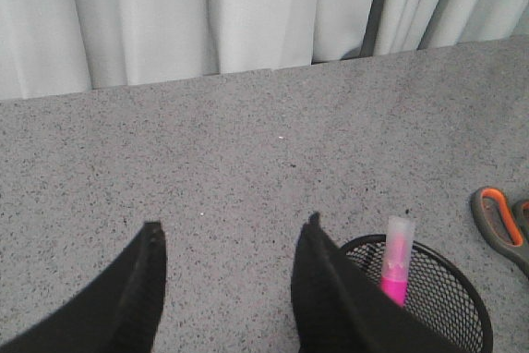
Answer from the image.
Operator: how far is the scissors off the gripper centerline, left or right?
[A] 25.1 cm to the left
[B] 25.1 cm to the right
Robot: B
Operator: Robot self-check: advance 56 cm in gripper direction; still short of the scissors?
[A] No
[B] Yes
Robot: A
